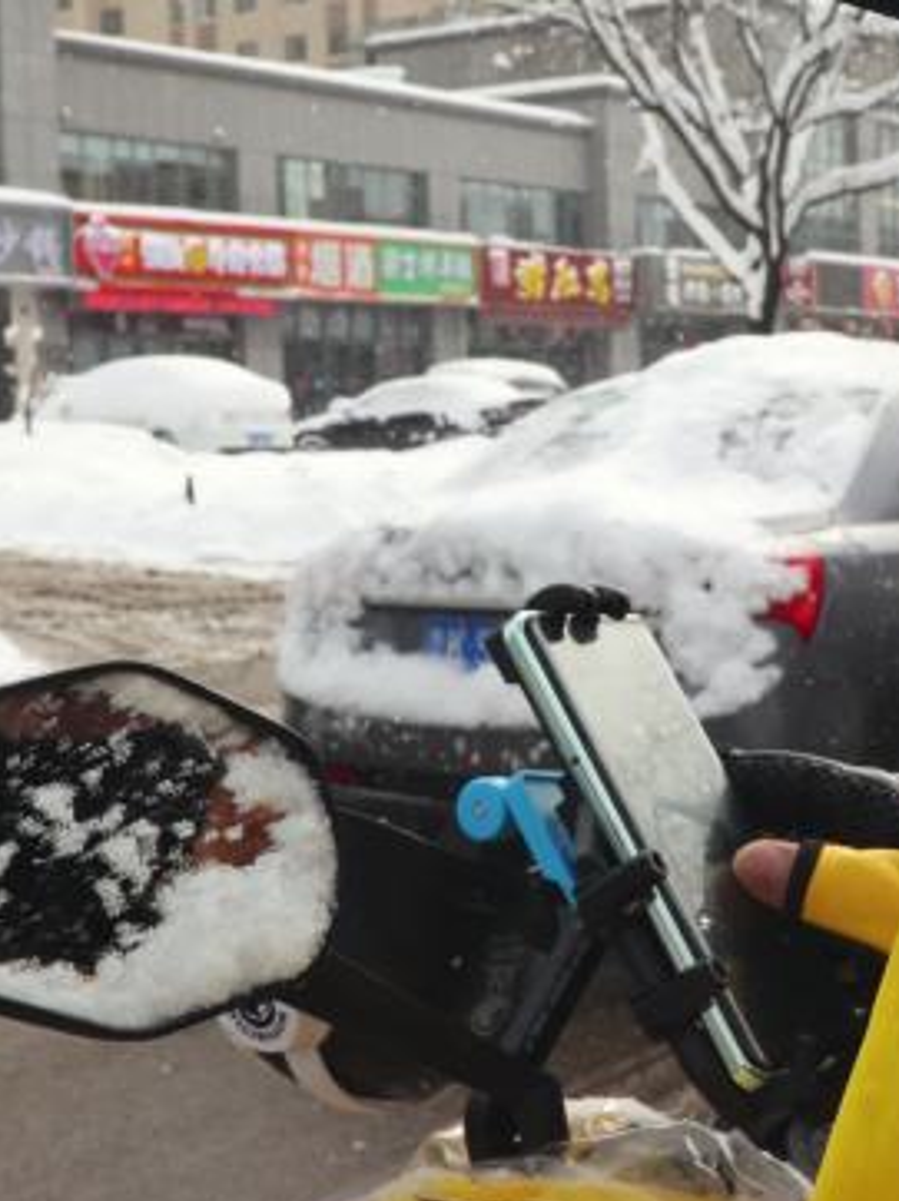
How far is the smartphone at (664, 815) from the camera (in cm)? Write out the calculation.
Edge pixels: (513, 616), (763, 1081)
Actual size across the line of sight ≈ 32.3 cm
Size in pixels = √((763 - 513)² + (1081 - 616)²) = 528 px
Focal length ≈ 1990 px
Distance = focal length × actual size / size in pixels = 1990 × 32.3 / 528 = 121.7 cm
